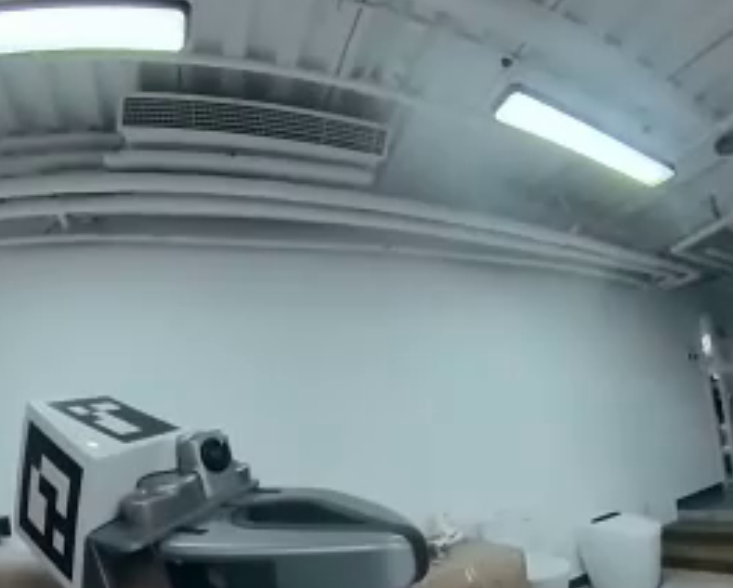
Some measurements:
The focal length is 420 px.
(1) Tell me the distance from the viewpoint to point x=500, y=266. (Unit: centimeters) Just the number.
Solution: 317
(2) What's the camera's distance to point x=466, y=399, in centimeters? Just the number.
Solution: 268
(3) Give me the direct distance from point x=628, y=374 to point x=466, y=399. (Unit: centimeters) Just the number.
Solution: 162
(4) Distance of point x=380, y=241 from the lens, in centimeters? Just the number.
Solution: 290
(5) How far is point x=358, y=202 from me, looking through this camera, in centimeters? Just the number.
Solution: 252
(6) If I'm looking through this camera, how far away is point x=628, y=374, in centimeters? Just the number.
Solution: 309
(7) please estimate depth for point x=330, y=402
(Unit: centimeters) Just the number.
Solution: 251
